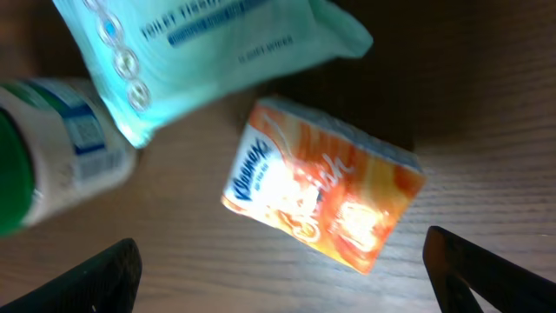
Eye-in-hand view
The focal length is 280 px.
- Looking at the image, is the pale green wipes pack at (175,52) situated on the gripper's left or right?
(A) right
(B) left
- B
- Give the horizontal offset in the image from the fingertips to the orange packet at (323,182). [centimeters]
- 1.9 centimeters right
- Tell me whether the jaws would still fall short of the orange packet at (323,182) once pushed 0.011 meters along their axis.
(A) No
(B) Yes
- B
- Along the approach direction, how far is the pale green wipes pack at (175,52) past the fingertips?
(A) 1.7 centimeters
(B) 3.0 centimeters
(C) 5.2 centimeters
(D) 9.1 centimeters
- C
